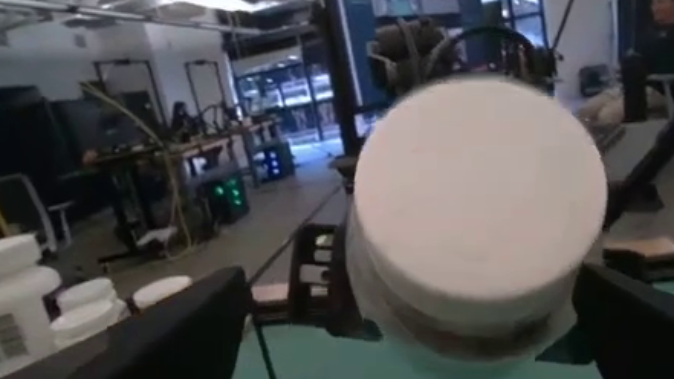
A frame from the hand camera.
<question>What is the Euclidean distance between the surface at (333,286) and the cap at (477,216)?</question>
<answer>around 16 cm</answer>
<question>What is the Euclidean distance between the surface at (69,262) and the surface at (300,292)?</question>
<answer>around 436 cm</answer>
<question>What is the Euclidean distance between the surface at (347,3) and the surface at (17,35)?</question>
<answer>around 514 cm</answer>
<question>What is the Euclidean distance between the surface at (197,52) and the surface at (281,31)?</question>
<answer>around 94 cm</answer>
<question>How far does the surface at (69,262) lie from the point of view of this shot?</question>
<answer>around 406 cm</answer>
<question>What's the camera depth reading for the cap at (477,216)?</question>
<answer>around 9 cm</answer>
<question>Guess how far the surface at (197,52) is from the lens.</question>
<answer>around 550 cm</answer>
<question>ok so the surface at (347,3) and the surface at (17,35), which one is further away from the camera in this shot</question>
<answer>the surface at (17,35)</answer>
